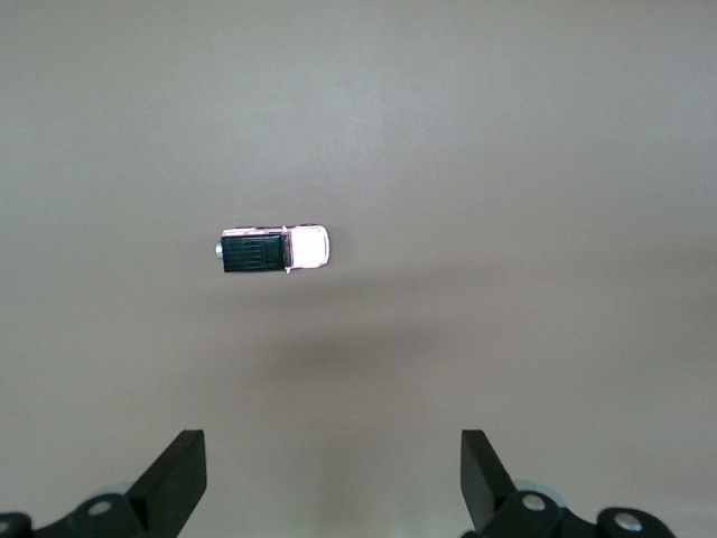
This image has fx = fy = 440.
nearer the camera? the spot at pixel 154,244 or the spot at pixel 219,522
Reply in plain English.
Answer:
Looks like the spot at pixel 154,244.
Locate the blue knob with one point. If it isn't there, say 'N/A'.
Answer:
N/A
